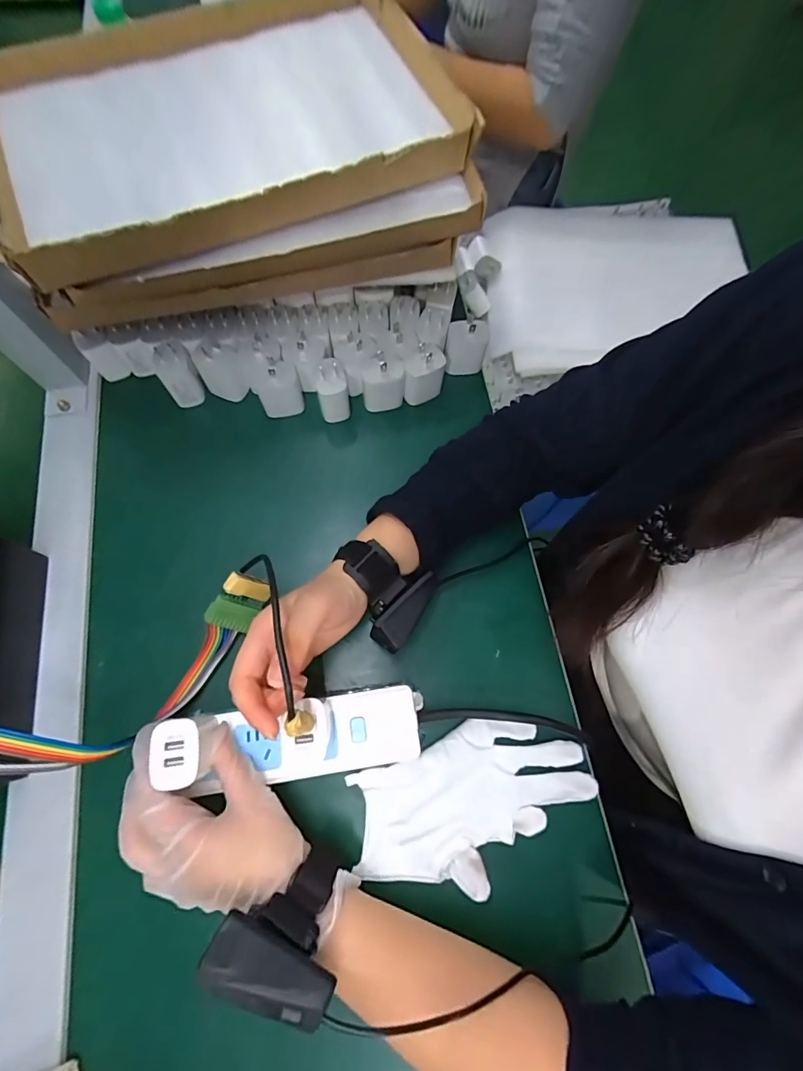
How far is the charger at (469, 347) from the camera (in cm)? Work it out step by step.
Edge pixels: (466, 320), (466, 375)
True size ≈ 5.8 cm
Apparent size = 375 - 320 = 55 px
Focal length ≈ 450 px
Depth = focal length · true size / apparent size = 450 · 5.8 / 55 = 47.5 cm
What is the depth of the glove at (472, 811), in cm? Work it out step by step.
Edge pixels: (354, 868), (584, 760)
True size ≈ 19.8 cm
Apparent size = √((584 - 354)² + (868 - 760)²) = 254 px
Depth = focal length · true size / apparent size = 450 · 19.8 / 254 = 35.1 cm
